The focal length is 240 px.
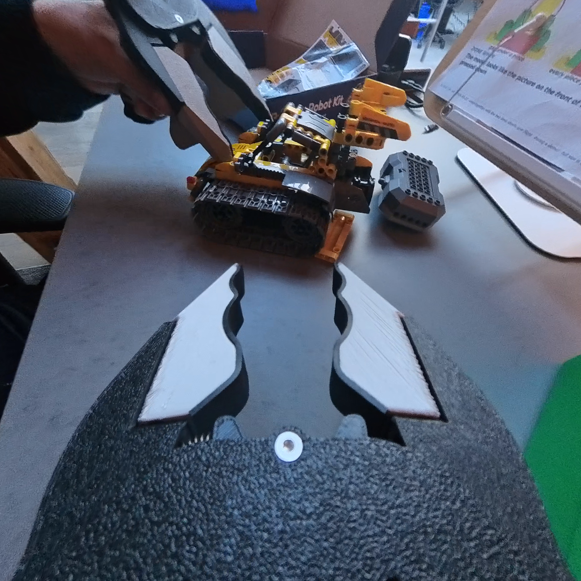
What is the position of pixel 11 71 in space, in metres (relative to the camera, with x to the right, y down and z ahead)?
(-0.244, -0.192, 0.213)

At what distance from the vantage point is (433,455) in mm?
54

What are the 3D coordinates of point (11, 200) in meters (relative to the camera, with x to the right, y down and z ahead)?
(-0.350, -0.113, 0.306)

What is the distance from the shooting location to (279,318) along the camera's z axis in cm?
20.2

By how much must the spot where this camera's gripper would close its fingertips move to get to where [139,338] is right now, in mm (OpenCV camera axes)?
(-114, 51, 33)

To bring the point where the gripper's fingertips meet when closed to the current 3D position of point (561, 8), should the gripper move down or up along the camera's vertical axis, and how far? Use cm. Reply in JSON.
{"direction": "up", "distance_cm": 24.3}

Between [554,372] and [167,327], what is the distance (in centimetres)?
27.2

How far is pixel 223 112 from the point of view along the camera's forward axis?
0.280 meters

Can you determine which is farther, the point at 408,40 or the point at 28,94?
the point at 408,40

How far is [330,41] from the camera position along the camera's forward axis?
1.442ft

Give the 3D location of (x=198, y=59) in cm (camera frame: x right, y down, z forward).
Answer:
(-8.9, -22.4, 23.6)

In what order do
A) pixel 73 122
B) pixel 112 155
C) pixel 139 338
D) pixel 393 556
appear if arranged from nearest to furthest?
1. pixel 393 556
2. pixel 139 338
3. pixel 112 155
4. pixel 73 122

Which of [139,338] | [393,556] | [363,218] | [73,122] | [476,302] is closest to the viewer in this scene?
[393,556]

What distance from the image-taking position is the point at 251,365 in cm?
17.9

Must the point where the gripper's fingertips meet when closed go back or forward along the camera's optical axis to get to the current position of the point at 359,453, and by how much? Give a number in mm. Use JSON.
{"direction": "back", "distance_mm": 102}

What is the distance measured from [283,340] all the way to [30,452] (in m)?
0.165

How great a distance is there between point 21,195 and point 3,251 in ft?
3.968

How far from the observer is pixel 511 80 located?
0.812 ft

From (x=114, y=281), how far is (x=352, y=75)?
19.07 inches

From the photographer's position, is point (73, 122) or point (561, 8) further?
point (73, 122)

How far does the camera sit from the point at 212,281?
21.9cm

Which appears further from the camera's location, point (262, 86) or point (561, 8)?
point (262, 86)

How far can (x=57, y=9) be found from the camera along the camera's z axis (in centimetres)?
19.4

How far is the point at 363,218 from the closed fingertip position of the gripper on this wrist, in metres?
0.168

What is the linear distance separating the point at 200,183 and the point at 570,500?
313mm

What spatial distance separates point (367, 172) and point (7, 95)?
34.4 cm

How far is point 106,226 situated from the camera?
25.0 cm
